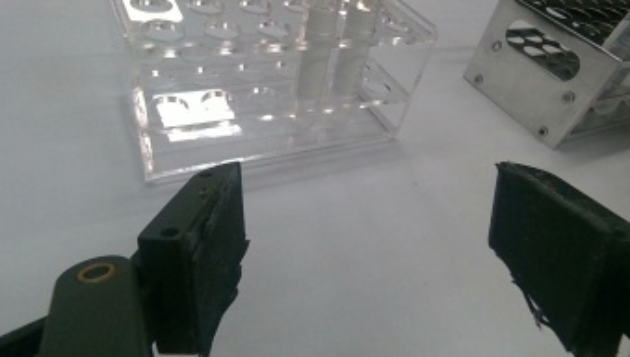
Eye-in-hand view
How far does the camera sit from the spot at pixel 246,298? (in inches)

Roughly 6.4 in.

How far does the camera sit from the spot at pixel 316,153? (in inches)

Roughly 9.3 in.

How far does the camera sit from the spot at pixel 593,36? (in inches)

Roughly 10.3 in.

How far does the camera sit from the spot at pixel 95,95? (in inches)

Roughly 9.3 in.

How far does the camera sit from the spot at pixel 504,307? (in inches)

Roughly 7.1 in.

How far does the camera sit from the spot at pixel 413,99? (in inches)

Roughly 11.9 in.

